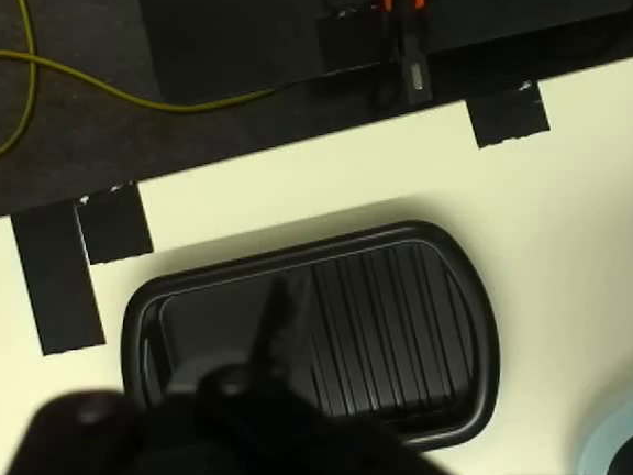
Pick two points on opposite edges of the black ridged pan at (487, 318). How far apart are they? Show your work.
Real size ≈ 26.0 cm
Opposite edges: (136, 290), (497, 347)
Size in the image = √((497 - 136)² + (347 - 290)²) = 365 px
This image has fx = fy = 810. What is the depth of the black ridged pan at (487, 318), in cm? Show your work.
Depth = focal length · real size / size in the image = 810 · 26.0 / 365 = 57.7 cm
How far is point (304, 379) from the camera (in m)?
0.577
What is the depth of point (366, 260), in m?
0.571
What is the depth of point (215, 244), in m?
0.591
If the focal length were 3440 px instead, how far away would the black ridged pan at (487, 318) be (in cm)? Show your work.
Depth = focal length · real size / size in the image = 3440 · 26.0 / 365 = 245.0 cm
